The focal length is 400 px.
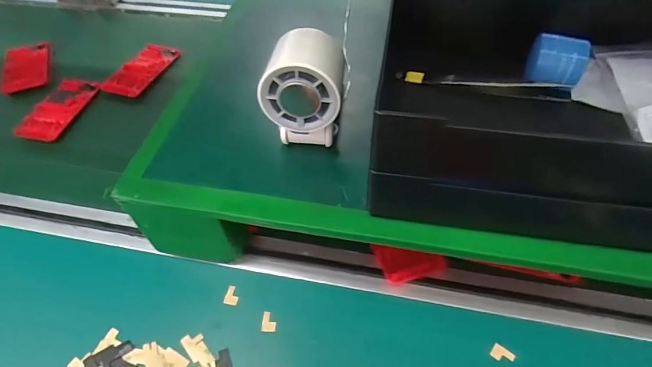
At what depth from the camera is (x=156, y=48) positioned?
0.633 meters

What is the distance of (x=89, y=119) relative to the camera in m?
0.550

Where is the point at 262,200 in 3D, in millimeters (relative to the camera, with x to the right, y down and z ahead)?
(-49, 13, 316)

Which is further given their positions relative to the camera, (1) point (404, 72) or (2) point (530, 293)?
(2) point (530, 293)

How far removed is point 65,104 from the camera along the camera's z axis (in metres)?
0.541

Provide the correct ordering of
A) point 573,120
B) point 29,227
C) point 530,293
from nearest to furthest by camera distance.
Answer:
point 573,120 < point 530,293 < point 29,227

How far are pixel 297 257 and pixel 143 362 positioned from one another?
171 mm

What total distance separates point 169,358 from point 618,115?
1.335 ft

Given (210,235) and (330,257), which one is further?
(330,257)

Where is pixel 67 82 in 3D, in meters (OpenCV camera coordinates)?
(-0.361, -0.142, 0.563)

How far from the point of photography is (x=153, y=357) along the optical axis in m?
0.360

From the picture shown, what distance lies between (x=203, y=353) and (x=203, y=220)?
0.397 ft

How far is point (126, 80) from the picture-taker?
0.579 metres

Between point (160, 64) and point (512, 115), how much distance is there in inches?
19.95

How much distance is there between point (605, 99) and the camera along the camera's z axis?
0.292 metres

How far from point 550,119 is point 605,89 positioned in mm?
45

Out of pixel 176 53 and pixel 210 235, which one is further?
pixel 176 53

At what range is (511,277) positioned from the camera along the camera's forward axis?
0.404 metres

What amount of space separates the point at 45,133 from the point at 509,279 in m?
0.579

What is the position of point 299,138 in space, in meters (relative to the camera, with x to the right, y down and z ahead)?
(-0.023, -0.040, 0.353)

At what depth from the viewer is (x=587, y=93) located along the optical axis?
0.981 ft

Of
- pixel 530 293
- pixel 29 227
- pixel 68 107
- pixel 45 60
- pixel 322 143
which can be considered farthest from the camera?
pixel 45 60

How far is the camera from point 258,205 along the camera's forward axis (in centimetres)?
31.6
